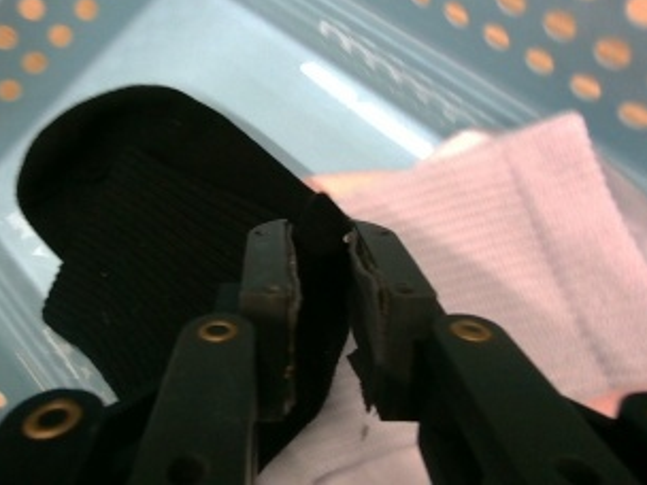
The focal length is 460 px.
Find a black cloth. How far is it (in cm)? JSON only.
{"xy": [152, 186], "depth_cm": 15.9}
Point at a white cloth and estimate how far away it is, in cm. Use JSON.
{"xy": [505, 218], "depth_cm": 12.6}
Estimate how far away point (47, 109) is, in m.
0.198
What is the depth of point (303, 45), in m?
0.181
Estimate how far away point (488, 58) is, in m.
0.150
